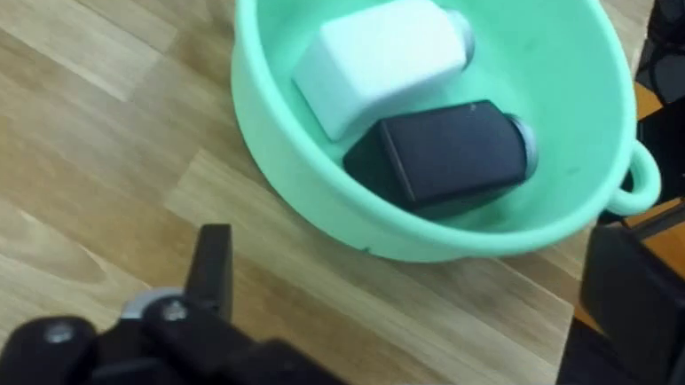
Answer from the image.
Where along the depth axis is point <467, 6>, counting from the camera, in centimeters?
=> roughly 30 cm
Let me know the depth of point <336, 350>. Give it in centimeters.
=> roughly 24 cm
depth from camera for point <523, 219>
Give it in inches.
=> roughly 10 in
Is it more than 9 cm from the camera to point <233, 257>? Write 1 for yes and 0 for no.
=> 1
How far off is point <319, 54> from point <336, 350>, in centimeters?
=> roughly 11 cm
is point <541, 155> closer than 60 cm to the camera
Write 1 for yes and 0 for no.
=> 1
